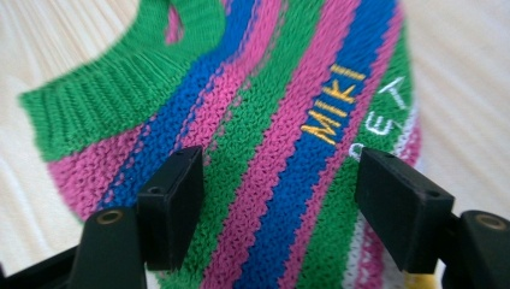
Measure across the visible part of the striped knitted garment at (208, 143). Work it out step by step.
True span: about 16.8 cm
Edges: (37, 143), (419, 143)
Span in pixels = 419 - 37 = 382 px
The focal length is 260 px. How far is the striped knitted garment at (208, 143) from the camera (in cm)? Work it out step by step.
Depth = focal length * true span / span in pixels = 260 * 16.8 / 382 = 11.4 cm
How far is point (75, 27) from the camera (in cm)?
15.0
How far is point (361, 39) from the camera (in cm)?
13.3
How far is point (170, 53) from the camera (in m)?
0.125
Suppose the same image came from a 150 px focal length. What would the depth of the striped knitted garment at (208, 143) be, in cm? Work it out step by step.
Depth = focal length * true span / span in pixels = 150 * 16.8 / 382 = 6.6 cm
